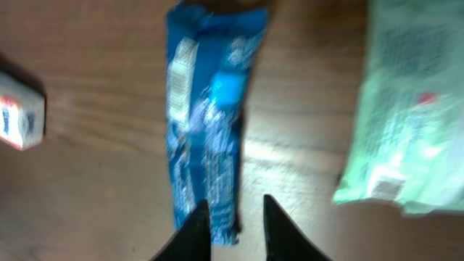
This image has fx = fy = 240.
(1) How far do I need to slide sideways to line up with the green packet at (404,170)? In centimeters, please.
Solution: right by 9.0 centimeters
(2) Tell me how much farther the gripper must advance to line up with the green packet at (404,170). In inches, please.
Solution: 1.2 inches
